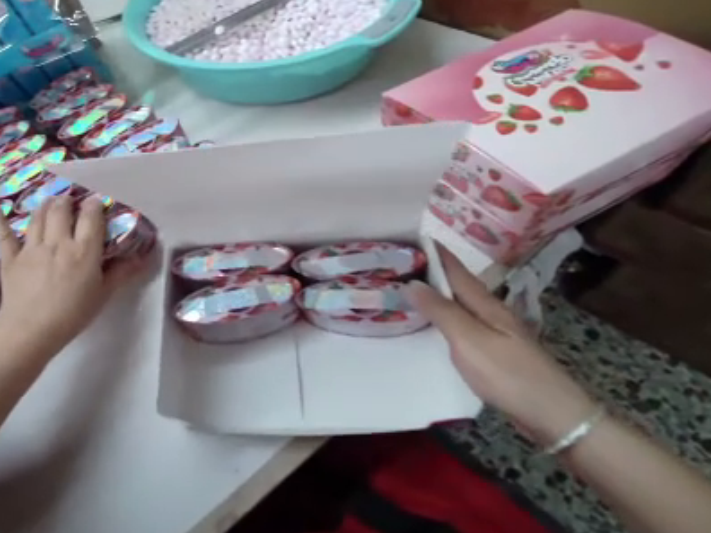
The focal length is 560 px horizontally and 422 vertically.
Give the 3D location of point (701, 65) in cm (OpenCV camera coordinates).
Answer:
(22.6, -17.8, 40.1)

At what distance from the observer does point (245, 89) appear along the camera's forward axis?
1.693 ft

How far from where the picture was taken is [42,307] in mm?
360

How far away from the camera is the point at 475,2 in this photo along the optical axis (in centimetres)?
57.5

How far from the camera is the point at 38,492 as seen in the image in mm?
410

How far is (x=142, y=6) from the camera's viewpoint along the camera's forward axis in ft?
1.740

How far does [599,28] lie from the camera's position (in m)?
0.416

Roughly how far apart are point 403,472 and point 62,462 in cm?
25.5

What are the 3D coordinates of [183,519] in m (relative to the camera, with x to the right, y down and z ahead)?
(-0.114, 0.208, 0.409)

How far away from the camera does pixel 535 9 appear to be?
548mm

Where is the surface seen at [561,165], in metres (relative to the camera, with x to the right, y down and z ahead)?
(0.122, -0.083, 0.367)

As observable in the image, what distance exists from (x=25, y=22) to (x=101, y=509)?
0.538 metres

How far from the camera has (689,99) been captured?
38.9cm

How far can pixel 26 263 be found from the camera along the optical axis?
38.4cm
